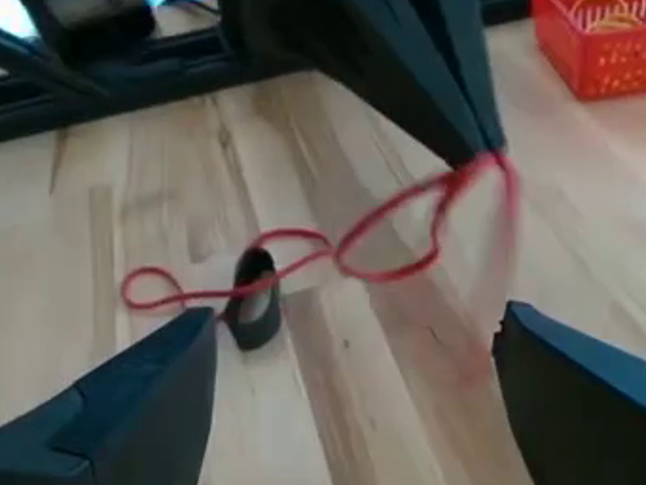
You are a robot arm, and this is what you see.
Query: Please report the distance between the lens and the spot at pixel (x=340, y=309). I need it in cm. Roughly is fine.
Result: 32 cm
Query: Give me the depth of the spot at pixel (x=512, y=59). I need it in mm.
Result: 468 mm
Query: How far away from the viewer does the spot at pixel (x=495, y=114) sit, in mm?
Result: 152 mm
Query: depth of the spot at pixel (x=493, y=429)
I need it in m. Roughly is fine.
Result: 0.26 m
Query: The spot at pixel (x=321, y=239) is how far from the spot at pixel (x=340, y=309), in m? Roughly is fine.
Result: 0.05 m
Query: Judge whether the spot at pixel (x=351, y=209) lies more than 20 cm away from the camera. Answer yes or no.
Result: yes
